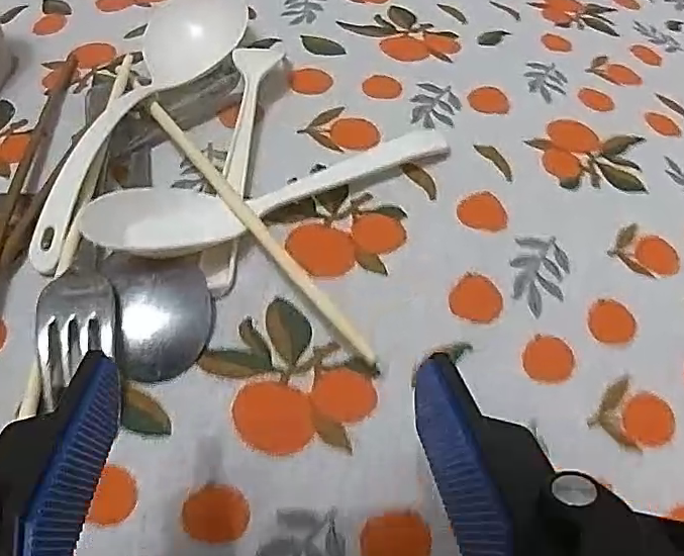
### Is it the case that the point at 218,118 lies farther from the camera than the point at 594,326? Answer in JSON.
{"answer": true}

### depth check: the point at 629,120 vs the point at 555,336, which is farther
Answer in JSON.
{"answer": "point at 629,120"}

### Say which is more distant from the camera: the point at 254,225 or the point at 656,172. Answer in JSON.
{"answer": "point at 656,172"}

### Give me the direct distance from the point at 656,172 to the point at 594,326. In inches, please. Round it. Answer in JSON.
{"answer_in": 4}

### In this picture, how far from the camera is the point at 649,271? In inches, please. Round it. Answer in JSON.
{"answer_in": 9}

